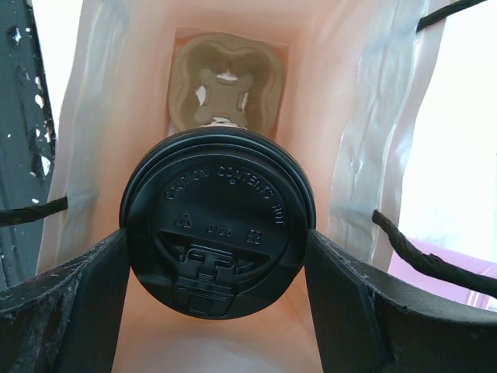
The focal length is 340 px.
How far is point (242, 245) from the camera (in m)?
0.141
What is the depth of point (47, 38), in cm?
31.3
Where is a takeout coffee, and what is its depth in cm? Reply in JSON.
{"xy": [216, 207], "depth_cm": 13.7}
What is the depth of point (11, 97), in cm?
30.6
